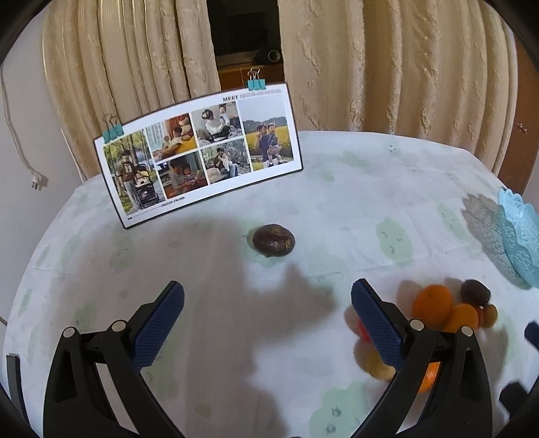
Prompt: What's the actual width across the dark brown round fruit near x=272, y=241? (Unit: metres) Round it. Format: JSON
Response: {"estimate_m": 0.04}

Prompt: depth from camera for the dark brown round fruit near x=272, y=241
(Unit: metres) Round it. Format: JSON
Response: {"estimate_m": 0.19}

